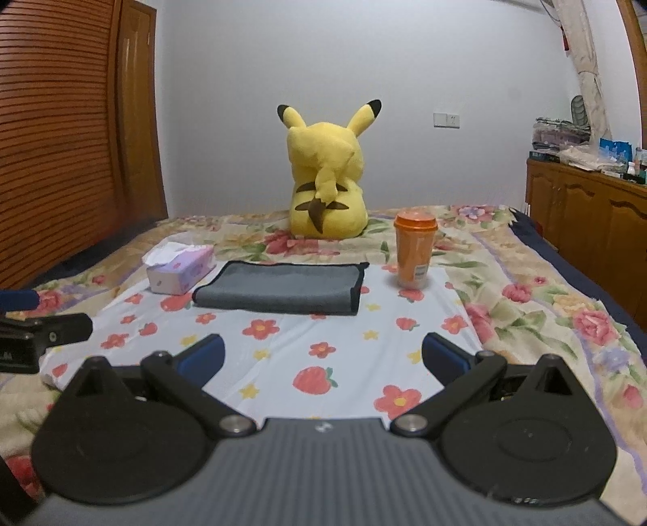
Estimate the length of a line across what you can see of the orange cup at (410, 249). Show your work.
True span ≈ 6.5 cm
Edge pixels: (396, 249), (432, 249)
Span in pixels = 432 − 396 = 36 px
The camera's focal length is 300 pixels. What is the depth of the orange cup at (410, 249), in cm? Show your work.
Depth = focal length × true span ÷ span in pixels = 300 × 6.5 ÷ 36 = 54.2 cm
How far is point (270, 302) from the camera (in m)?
0.49
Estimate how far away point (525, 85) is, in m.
1.35
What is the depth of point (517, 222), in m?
0.91
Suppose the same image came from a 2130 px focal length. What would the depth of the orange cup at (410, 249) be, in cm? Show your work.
Depth = focal length × true span ÷ span in pixels = 2130 × 6.5 ÷ 36 = 384.6 cm
